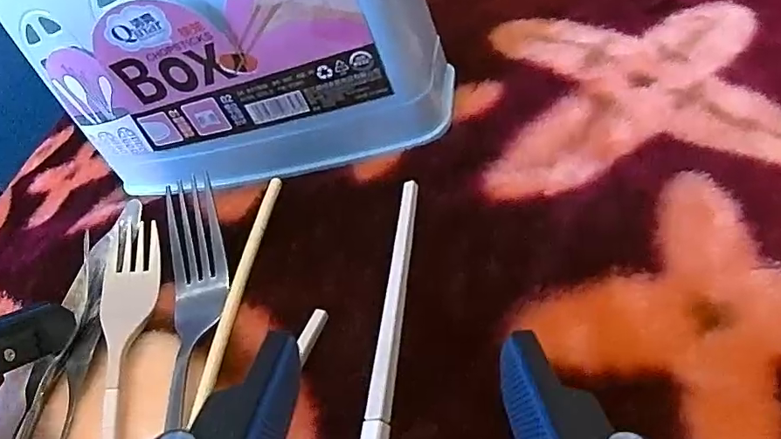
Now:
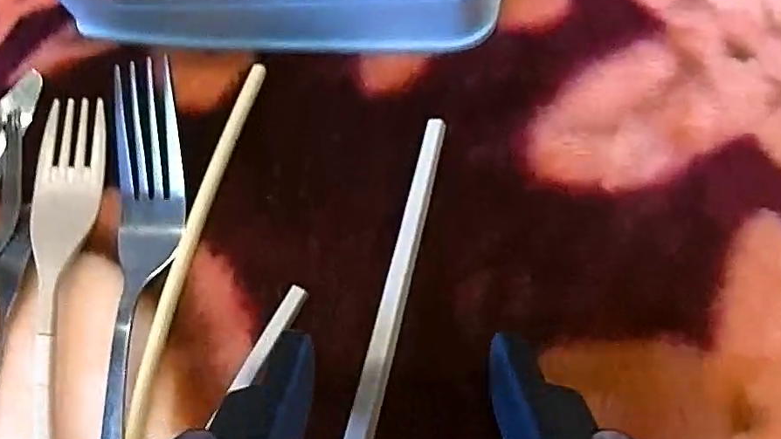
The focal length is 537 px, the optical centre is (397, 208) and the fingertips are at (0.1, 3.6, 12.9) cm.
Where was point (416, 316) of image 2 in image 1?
[413, 308]
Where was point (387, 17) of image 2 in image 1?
[365, 128]
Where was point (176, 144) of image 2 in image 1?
[218, 237]
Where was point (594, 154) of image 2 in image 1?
[535, 178]
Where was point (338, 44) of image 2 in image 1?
[334, 160]
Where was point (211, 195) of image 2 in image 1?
[247, 270]
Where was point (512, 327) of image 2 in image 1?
[489, 300]
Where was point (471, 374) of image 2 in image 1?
[462, 340]
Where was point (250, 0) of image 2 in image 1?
[263, 134]
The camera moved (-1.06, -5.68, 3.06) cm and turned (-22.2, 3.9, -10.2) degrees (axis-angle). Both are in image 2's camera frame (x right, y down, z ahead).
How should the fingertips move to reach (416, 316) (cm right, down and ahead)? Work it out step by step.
In image 1: (413, 308)
Lens distortion: small
With the camera's turn undone = (413, 308) rotated by (22.2, -3.9, 10.2) degrees = (377, 96)
Disparity in y = 96 - 316 = -220 px
Pixels from centre = 96 - 208 = -112 px
Depth = (focal length × move down - pixels from centre × move ahead) / disparity = (537 × (-5.68) - (-112) × 3.06) / (-220) = (-3050.16 - (-342.72)) / (-220) = -2707.44 / (-220) = 12.3 cm
Right of the camera = (x - centre x) × depth / focal length = (416 - 397) × 12.3 / 537 = 0.4 cm
Down from the camera = (y - centre y) × depth / focal length = (316 - 208) × 12.3 / 537 = 2.5 cm
Offset = (right, down, depth) - fingertips = (0.4, 2.5, 12.3) - (0.1, 3.6, 12.9) = (0.3, -1.1, -0.6) cm
Between the fingers? maybe
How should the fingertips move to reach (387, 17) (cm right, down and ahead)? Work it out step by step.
In image 1: (365, 128)
Lens distortion: small
With the camera's turn undone = (365, 128) rotated by (22.2, -3.9, 10.2) degrees = (358, -120)
Disparity in y = -120 - 17 = -137 px
Pixels from centre = -120 - 208 = -328 px
Depth = (focal length × move down - pixels from centre × move ahead) / disparity = (537 × (-5.68) - (-328) × 3.06) / (-137) = (-3050.16 - (-1003.68)) / (-137) = -2046.48 / (-137) = 14.9 cm
Right of the camera ≈ -0.3 cm
Down from the camera ≈ -5.6 cm
Offset = (right, down, depth) - fingertips = (-0.3, -5.6, 14.9) - (0.1, 3.6, 12.9) = (-0.4, -9.2, 2.0) cm
Between the fingers? no
